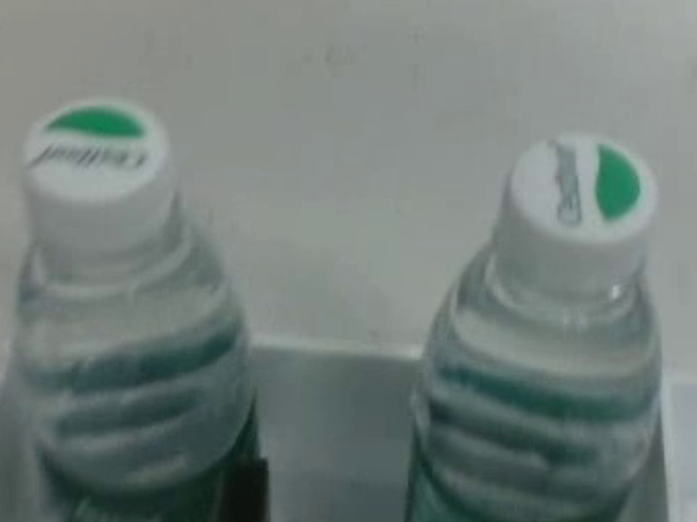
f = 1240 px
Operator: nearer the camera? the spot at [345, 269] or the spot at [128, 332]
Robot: spot at [128, 332]
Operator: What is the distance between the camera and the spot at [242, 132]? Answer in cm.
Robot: 52.4
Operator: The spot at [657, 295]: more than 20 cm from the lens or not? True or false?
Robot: True
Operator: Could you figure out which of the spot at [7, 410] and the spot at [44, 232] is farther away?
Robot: spot at [7, 410]
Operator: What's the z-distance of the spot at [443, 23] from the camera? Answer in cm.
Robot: 56.8
